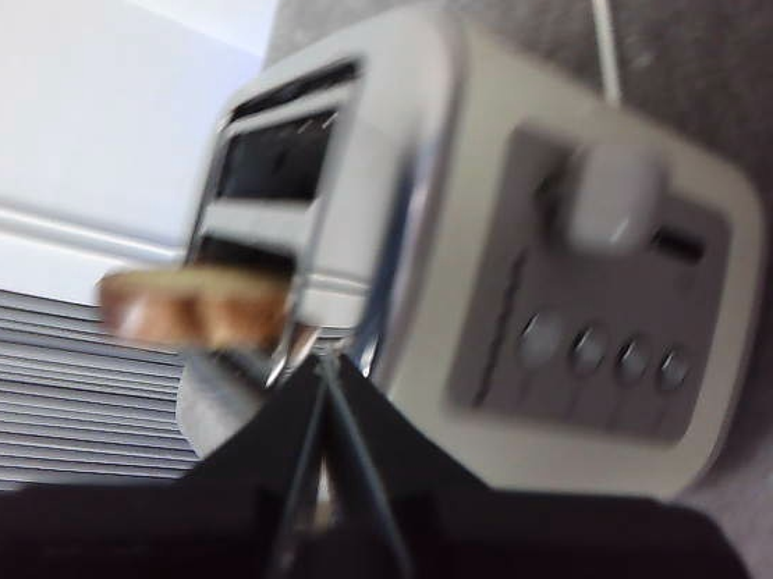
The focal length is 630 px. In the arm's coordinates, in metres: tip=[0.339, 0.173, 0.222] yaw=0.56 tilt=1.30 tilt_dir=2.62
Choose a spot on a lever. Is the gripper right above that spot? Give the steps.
Lever: pixel (606, 196)
Where the gripper would land: (451, 396)
Gap right in the image: about 0.031 m
Gap up in the image: about 0.056 m
Image right, in the arm's axes = (cos(yaw), sin(yaw)) = (cos(0.56), sin(0.56)) = (0.847, 0.531)
Image up, in the arm's axes = (-sin(yaw), cos(yaw)) = (-0.531, 0.847)
Move = gap right * image right + gap up * image up = 0.031 * (0.847, 0.531) + 0.056 * (-0.531, 0.847) = (-0.003, 0.064) m
New position = tip + move = (0.339, 0.173) + (-0.003, 0.064) = (0.336, 0.237) m
Distance to move = sqrt((-0.003)^2 + 0.064^2) = 0.064 m
Lined up (within 0.02 m)? 0.064 >= 0.02, so no
